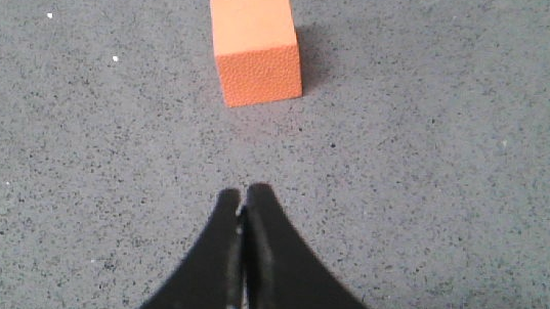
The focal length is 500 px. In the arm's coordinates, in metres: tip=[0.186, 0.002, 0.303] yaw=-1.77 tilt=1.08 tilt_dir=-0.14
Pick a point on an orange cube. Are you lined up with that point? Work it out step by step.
Orange cube: pixel (254, 37)
Going straight down, the gripper lands: below the picture
Gap right in the picture ≈ -0.013 m
Gap up in the picture ≈ 0.205 m
Picture right, in the arm's axes = (cos(yaw), sin(yaw)) = (cos(-1.77), sin(-1.77)) = (-0.198, -0.980)
Picture up, in the arm's axes = (-sin(yaw), cos(yaw)) = (0.980, -0.198)
Move = gap right × picture right + gap up × picture up = -0.013 × (-0.198, -0.980) + 0.205 × (0.980, -0.198) = (0.203, -0.028) m
Target = tip + move = (0.186, 0.002) + (0.203, -0.028) = (0.389, -0.026) m
Length of the move = √(0.203² + (-0.028)²) = 0.205 m
Lined up (within 0.02 m)? 0.205 ≥ 0.02, so no
